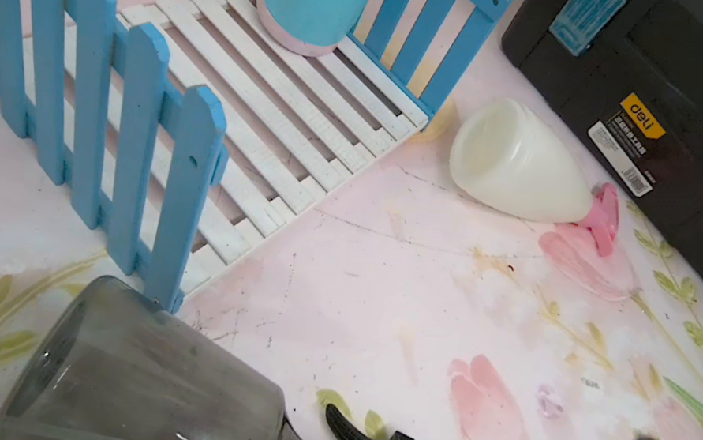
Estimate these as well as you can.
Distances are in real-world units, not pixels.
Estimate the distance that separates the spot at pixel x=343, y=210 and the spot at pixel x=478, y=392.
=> Approx. 0.16 metres.
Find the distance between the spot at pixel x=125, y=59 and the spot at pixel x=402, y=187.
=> Approx. 0.27 metres.
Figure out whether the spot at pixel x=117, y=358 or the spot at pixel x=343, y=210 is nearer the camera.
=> The spot at pixel x=117, y=358.
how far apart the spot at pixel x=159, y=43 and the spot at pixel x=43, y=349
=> Approx. 0.12 metres.
